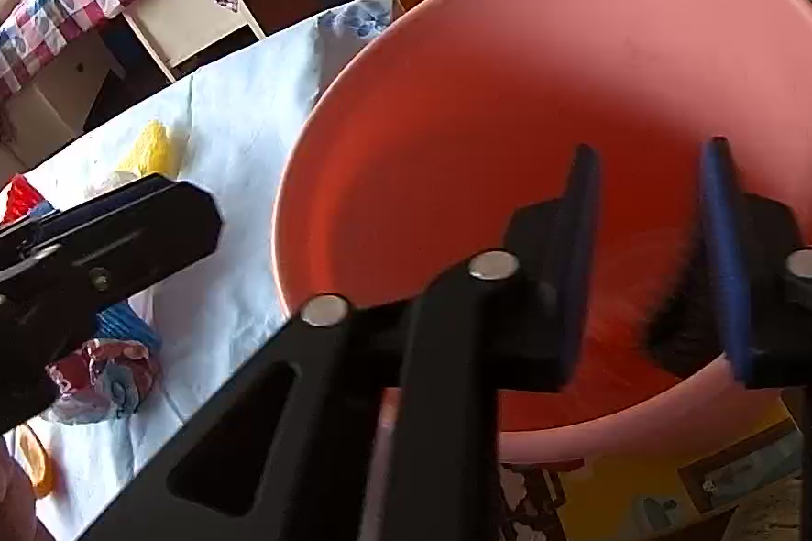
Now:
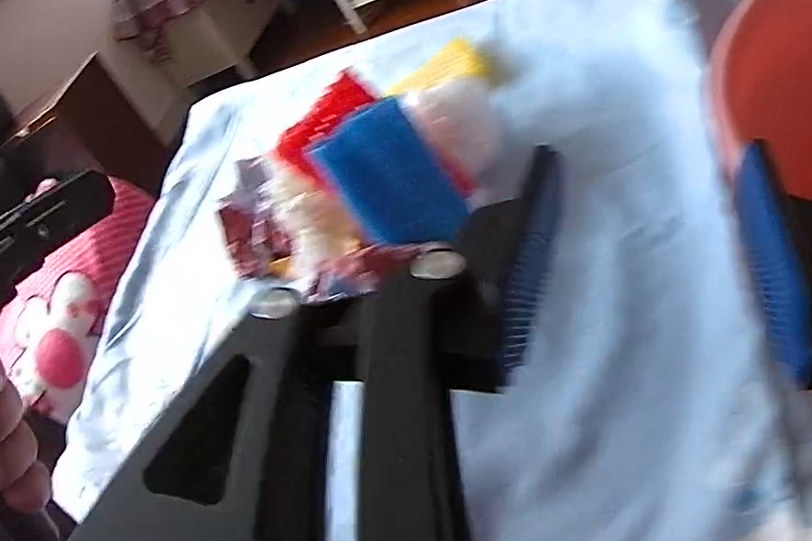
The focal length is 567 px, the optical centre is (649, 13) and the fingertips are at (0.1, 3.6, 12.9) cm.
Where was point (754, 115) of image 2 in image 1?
[357, 206]
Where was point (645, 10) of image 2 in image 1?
[287, 83]
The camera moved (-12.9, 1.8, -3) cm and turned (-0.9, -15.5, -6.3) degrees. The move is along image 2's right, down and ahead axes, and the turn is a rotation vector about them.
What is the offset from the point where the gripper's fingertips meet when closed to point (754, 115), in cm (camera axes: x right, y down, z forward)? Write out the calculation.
Same point in image 1: (357, 206)
Lens distortion: too large to triangulate
Depth ~ 27.6 cm
Right of the camera ~ 5.3 cm
Down from the camera ~ 5.0 cm
From the fingertips = (right, down, depth) - fingertips = (5.3, 5.0, 27.6) - (0.1, 3.6, 12.9) = (5.2, 1.4, 14.7) cm
Between the fingers? no
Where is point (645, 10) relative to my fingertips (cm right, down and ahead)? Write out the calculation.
Same point in image 1: (287, 83)
Lens distortion: too large to triangulate
Depth ~ 35.9 cm
Right of the camera = (x - centre x) * depth / focal length = (645 - 649) * 35.9 / 567 = -0.3 cm
Down from the camera = (y - centre y) * depth / focal length = (10 - 13) * 35.9 / 567 = -0.2 cm
From the fingertips = (right, down, depth) - fingertips = (-0.3, -0.2, 35.9) - (0.1, 3.6, 12.9) = (-0.4, -3.8, 23.0) cm
Between the fingers? no
